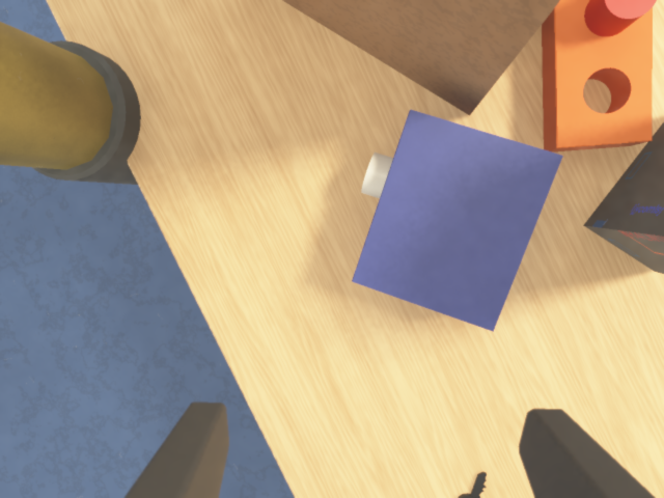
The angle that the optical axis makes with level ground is 79 deg.
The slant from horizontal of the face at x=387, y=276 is 0 deg.
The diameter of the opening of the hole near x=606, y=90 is 2.4 centimetres.
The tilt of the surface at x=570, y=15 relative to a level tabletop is 0 deg.
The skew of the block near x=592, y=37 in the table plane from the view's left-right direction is 86 deg.
